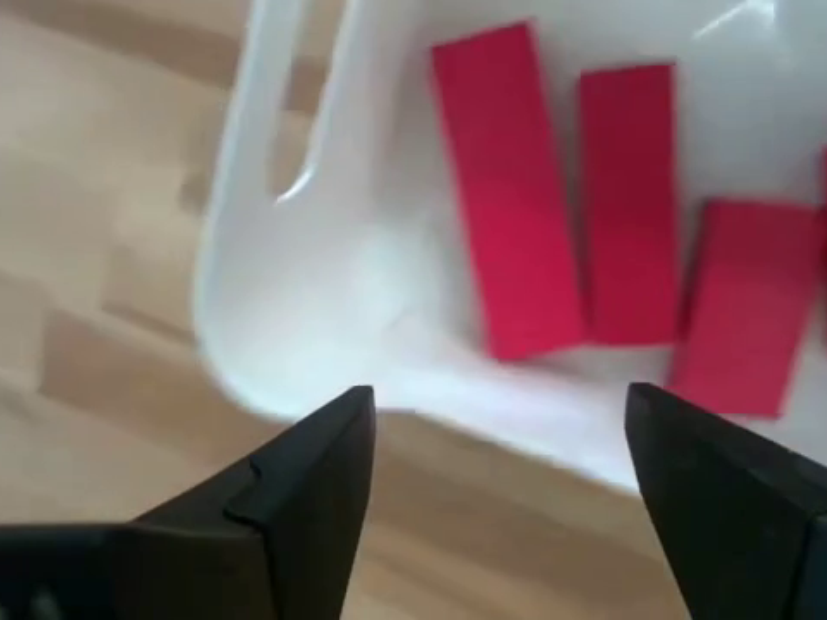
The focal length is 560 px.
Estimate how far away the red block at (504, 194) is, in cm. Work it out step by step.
Physical size ≈ 2.8 cm
Opposite edges: (462, 203), (562, 182)
Size in the image = √((562 − 462)² + (203 − 182)²) = 102 px
Depth = focal length × physical size / size in the image = 560 × 2.8 / 102 = 15.4 cm
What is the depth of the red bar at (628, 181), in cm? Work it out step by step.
Physical size ≈ 7.5 cm
Opposite edges: (626, 68), (633, 344)
Size in the image = √((633 − 626)² + (344 − 68)²) = 276 px
Depth = focal length × physical size / size in the image = 560 × 7.5 / 276 = 15.2 cm
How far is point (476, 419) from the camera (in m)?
0.129
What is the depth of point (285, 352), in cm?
12.5
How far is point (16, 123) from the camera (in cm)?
19.7
